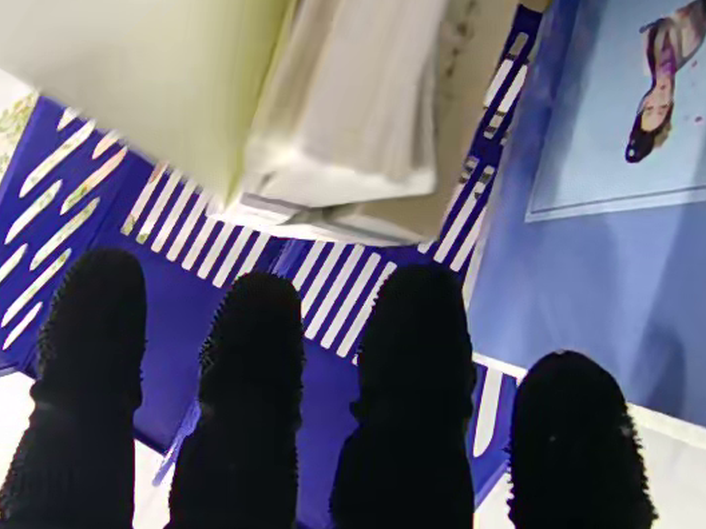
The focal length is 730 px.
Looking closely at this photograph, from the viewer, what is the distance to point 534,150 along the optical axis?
7.72 inches

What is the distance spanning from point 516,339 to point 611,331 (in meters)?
0.037

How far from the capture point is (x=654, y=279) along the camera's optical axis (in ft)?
0.440

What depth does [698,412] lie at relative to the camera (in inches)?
4.45

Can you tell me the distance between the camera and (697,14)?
0.142m

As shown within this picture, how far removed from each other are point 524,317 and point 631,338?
0.138 ft

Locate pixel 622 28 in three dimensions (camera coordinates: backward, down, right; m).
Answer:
(-0.167, -0.049, 0.055)

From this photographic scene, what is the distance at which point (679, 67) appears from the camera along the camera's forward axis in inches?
5.63

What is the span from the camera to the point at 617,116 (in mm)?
160

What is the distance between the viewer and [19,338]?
281 mm

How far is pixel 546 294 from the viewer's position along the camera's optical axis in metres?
0.169

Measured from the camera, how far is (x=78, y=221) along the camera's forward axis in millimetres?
279

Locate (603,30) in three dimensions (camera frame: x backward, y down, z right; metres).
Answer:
(-0.175, -0.051, 0.054)

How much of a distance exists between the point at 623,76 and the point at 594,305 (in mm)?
48

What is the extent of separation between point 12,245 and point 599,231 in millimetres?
174

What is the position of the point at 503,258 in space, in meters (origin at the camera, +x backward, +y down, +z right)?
(-0.197, -0.001, 0.037)
